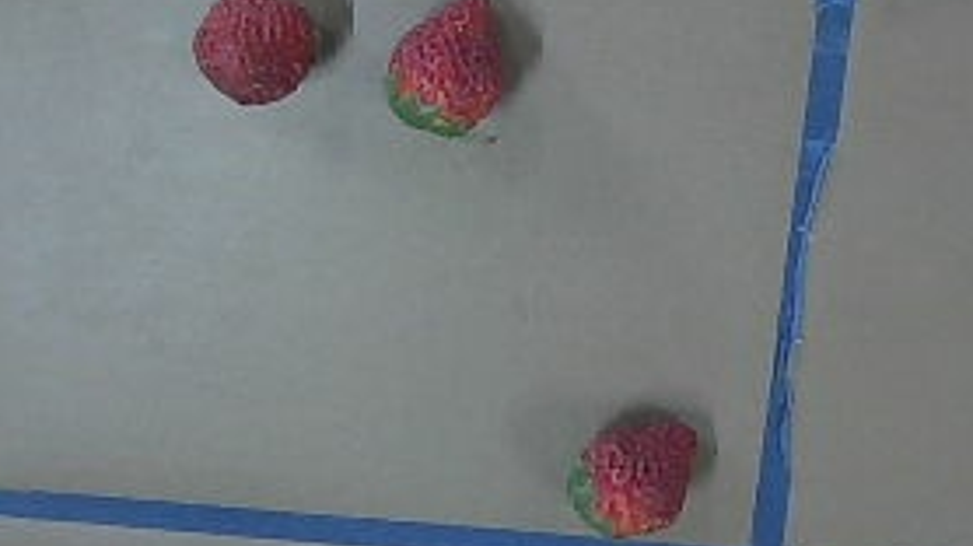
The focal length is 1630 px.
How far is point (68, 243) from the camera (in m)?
0.466
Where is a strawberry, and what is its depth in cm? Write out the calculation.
Position in the image: (260, 36)
Opposite edges: (207, 13), (303, 77)
Span in the image = √((303 − 207)² + (77 − 13)²) = 115 px
Actual span ≈ 3.0 cm
Distance = focal length × actual span ÷ span in the image = 1630 × 3.0 ÷ 115 = 42.5 cm
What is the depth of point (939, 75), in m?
0.450
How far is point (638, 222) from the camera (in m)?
0.463
